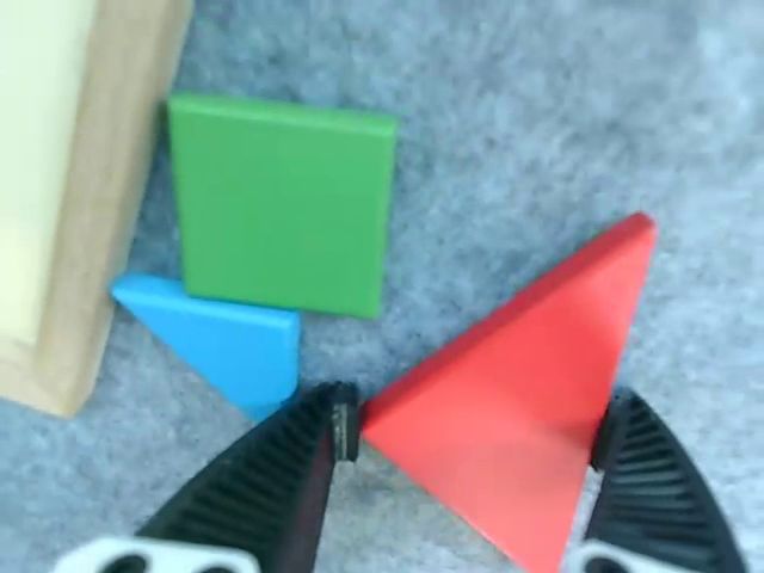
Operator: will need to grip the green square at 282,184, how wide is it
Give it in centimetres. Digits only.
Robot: 3.5
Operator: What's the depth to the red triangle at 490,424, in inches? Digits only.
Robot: 4.3
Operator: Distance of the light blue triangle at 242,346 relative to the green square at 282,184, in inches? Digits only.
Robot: 1.3
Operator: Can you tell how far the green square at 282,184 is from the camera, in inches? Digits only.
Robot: 3.4
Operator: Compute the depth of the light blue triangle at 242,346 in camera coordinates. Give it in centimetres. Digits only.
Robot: 10.3
